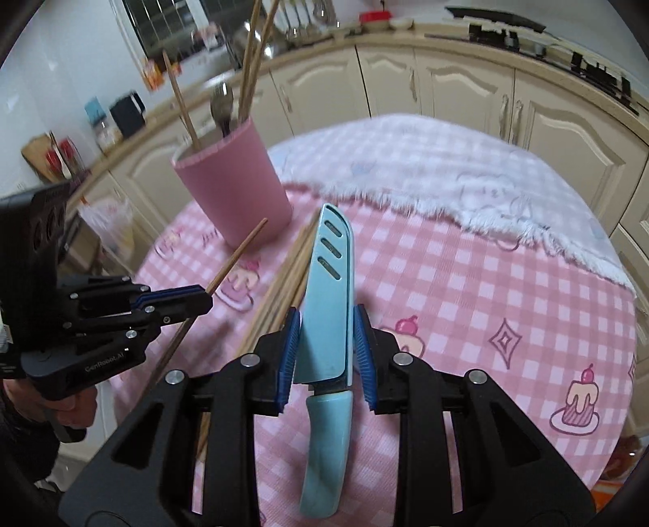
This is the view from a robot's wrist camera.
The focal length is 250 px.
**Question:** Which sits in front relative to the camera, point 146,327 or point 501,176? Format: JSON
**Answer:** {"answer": "point 146,327"}

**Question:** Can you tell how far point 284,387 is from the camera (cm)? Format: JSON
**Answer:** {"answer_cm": 7.2}

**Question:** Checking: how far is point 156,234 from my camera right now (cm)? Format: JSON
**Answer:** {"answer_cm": 109.8}

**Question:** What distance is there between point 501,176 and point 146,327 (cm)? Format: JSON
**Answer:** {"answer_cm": 32.9}

